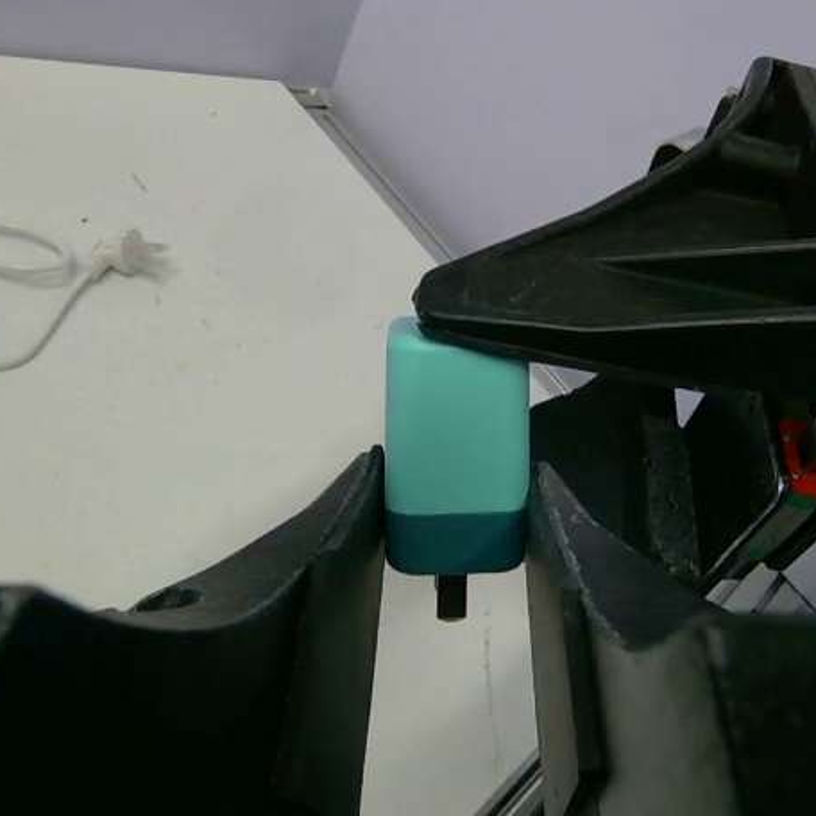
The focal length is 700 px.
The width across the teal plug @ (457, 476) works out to 26 millimetres.
